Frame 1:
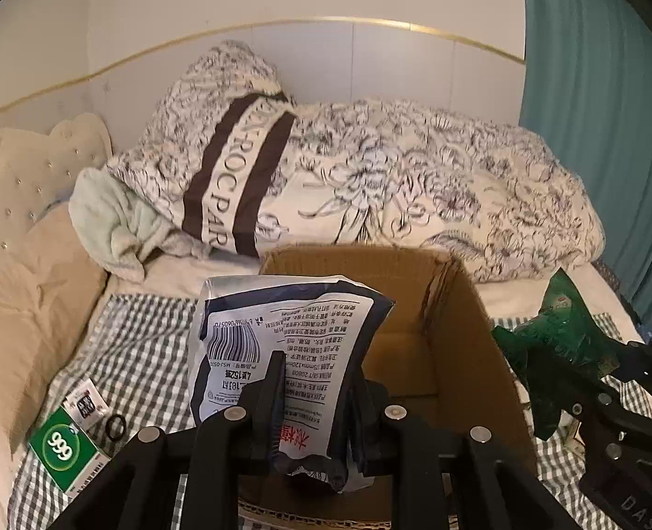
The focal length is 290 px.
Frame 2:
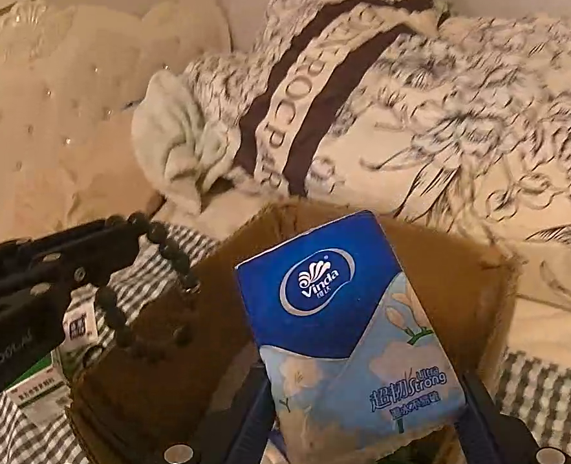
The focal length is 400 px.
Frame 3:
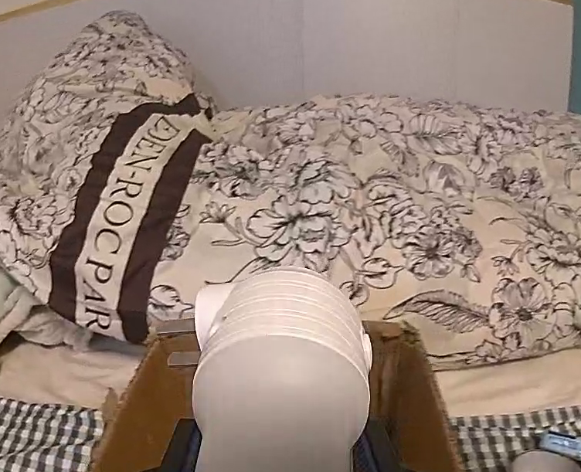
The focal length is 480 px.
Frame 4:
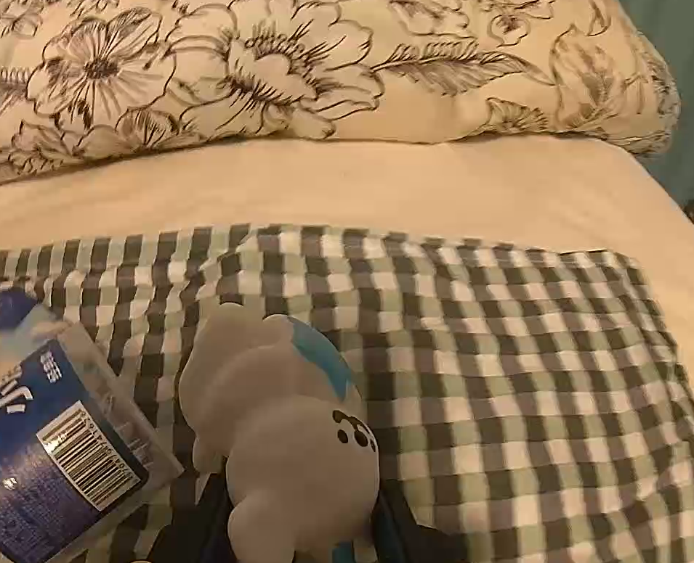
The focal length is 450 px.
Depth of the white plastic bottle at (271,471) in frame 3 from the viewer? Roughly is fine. Relative to the camera, the white plastic bottle at (271,471) in frame 3 sits at a depth of 78 millimeters.
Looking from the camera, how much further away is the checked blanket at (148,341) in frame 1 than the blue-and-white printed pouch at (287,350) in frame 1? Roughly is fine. From the viewpoint, the checked blanket at (148,341) in frame 1 is farther than the blue-and-white printed pouch at (287,350) in frame 1 by approximately 255 millimeters.
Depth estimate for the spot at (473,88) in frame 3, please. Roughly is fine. The estimated depth of the spot at (473,88) in frame 3 from the camera is 1152 millimeters.
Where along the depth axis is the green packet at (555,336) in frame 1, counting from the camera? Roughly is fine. The distance between the camera and the green packet at (555,336) in frame 1 comes out to 96 millimeters.
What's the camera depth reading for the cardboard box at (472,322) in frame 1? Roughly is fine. The cardboard box at (472,322) in frame 1 is at a depth of 260 millimeters.
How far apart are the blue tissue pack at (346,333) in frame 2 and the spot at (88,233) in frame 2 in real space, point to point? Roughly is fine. The blue tissue pack at (346,333) in frame 2 and the spot at (88,233) in frame 2 are 122 millimeters apart.
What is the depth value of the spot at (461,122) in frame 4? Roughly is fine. The depth at the spot at (461,122) in frame 4 is 304 millimeters.
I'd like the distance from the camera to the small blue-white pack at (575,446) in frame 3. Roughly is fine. The distance between the camera and the small blue-white pack at (575,446) in frame 3 comes out to 373 millimeters.
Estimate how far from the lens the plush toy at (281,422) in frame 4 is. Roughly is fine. The picture puts the plush toy at (281,422) in frame 4 at a depth of 98 millimeters.
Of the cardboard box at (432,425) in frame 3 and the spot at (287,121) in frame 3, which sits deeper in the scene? Ranking the cardboard box at (432,425) in frame 3 and the spot at (287,121) in frame 3 by depth, the farther comes out as the spot at (287,121) in frame 3.
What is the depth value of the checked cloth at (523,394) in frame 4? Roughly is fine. The depth at the checked cloth at (523,394) in frame 4 is 159 millimeters.
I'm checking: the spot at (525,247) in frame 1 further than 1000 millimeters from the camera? No
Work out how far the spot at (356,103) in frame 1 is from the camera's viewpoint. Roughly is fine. The distance between the camera and the spot at (356,103) in frame 1 comes out to 661 millimeters.
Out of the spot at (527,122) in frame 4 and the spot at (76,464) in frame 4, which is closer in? From the camera's viewpoint, the closer of the spot at (527,122) in frame 4 and the spot at (76,464) in frame 4 is the spot at (76,464) in frame 4.
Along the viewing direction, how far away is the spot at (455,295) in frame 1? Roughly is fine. In camera coordinates, the spot at (455,295) in frame 1 has a depth of 306 millimeters.
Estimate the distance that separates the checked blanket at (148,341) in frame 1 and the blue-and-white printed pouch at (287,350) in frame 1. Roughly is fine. The blue-and-white printed pouch at (287,350) in frame 1 lies at a distance from the checked blanket at (148,341) in frame 1 of about 369 millimeters.
